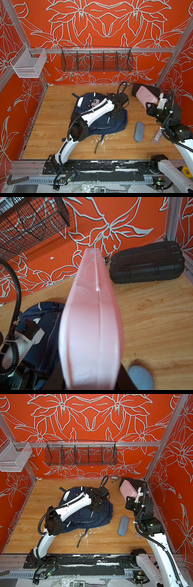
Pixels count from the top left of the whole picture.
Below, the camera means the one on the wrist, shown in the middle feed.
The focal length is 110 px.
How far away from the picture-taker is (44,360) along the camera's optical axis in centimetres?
30.0

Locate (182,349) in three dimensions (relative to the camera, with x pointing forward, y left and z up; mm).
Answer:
(301, -221, -136)

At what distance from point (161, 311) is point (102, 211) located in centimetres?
41.9

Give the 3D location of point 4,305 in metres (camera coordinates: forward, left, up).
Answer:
(0.745, 0.671, -0.085)

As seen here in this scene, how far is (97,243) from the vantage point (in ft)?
1.758

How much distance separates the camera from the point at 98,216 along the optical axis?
0.448m

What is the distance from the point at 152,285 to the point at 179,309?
0.117 m

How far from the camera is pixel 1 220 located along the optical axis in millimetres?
392

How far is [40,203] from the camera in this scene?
1.254 ft

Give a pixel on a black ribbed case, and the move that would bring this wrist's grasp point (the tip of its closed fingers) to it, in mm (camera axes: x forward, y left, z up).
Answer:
[146, 263], offset (302, -186, 147)

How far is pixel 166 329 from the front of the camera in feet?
1.099

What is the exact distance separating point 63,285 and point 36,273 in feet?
0.592

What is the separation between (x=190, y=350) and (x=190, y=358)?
0.017 meters

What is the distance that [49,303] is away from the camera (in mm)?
495

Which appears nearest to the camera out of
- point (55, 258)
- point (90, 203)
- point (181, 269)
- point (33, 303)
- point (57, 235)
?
point (181, 269)

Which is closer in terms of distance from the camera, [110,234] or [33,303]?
[110,234]

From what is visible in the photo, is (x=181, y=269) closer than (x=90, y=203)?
Yes

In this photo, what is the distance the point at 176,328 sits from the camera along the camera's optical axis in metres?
0.329
